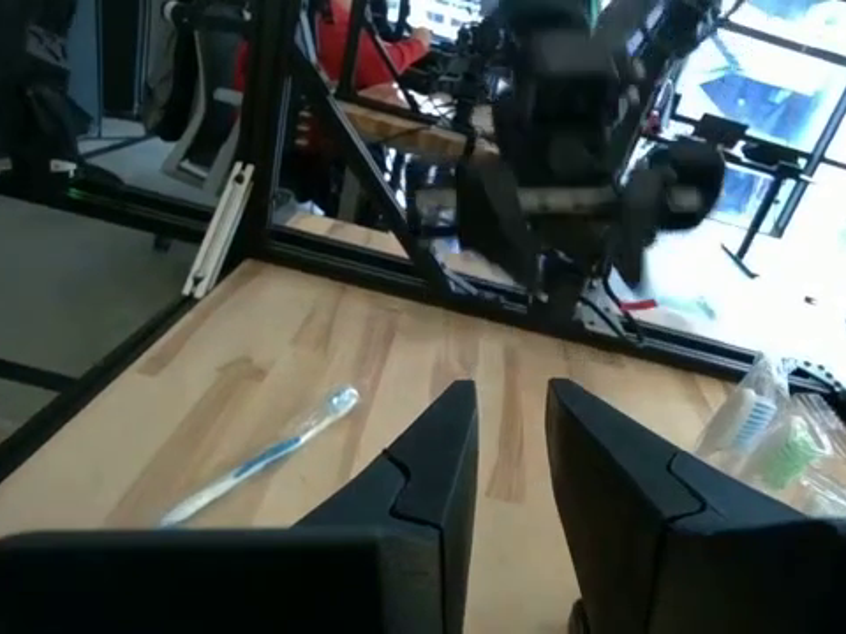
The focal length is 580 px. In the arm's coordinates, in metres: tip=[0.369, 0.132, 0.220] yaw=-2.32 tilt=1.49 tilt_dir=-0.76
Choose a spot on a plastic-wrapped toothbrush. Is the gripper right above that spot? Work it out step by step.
Plastic-wrapped toothbrush: pixel (342, 398)
Where the gripper would land: below the image
Error right in the image ≈ -0.068 m
Error up in the image ≈ 0.298 m
Image right, in the arm's axes = (cos(yaw), sin(yaw)) = (cos(-2.32), sin(-2.32)) = (-0.681, -0.732)
Image up, in the arm's axes = (-sin(yaw), cos(yaw)) = (0.732, -0.681)
Move = error right × image right + error up × image up = -0.068 × (-0.681, -0.732) + 0.298 × (0.732, -0.681) = (0.264, -0.153) m
Goal = tip + move = (0.369, 0.132) + (0.264, -0.153) = (0.633, -0.021) m
Distance to move = √(0.264² + (-0.153)²) = 0.305 m
Lined up (within 0.02 m)? 0.305 ≥ 0.02, so no
